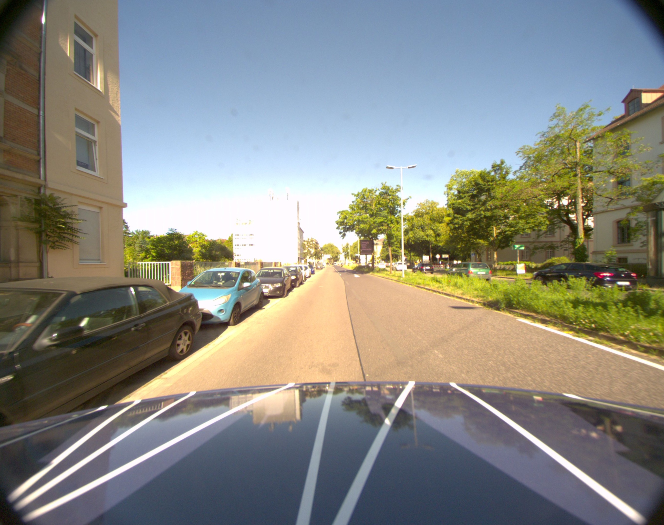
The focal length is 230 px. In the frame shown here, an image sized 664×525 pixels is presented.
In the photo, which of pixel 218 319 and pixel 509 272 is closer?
pixel 218 319

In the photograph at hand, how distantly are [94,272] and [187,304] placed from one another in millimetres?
9019

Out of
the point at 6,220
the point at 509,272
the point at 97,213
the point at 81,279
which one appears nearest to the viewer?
the point at 6,220

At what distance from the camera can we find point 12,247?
24.3 feet

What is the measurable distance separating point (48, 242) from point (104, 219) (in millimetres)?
2300

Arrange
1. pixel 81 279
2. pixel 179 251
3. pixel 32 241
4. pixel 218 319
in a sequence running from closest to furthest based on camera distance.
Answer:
1. pixel 218 319
2. pixel 32 241
3. pixel 81 279
4. pixel 179 251

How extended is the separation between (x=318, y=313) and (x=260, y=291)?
2.29 m

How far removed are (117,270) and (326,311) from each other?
1015 centimetres

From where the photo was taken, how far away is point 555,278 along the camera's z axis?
44.1 ft

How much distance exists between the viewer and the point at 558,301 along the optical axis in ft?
23.2

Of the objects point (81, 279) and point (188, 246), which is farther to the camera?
point (188, 246)

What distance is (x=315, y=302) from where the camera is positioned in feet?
33.0

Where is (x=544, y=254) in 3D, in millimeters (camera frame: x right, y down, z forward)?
(34052, -1704, 37595)

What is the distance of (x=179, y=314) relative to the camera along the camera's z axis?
3987 millimetres

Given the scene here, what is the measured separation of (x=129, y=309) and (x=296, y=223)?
74.8 metres

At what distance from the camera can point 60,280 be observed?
8.58m

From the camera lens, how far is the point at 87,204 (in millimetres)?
9519

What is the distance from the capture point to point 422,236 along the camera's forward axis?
167ft

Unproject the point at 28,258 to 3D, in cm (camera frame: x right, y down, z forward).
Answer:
(-1009, -22, 772)

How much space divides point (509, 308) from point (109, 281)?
1535 centimetres

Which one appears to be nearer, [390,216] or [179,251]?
[390,216]

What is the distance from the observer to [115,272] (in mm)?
10654

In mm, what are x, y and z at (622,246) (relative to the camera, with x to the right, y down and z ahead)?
(26412, -1671, 21285)
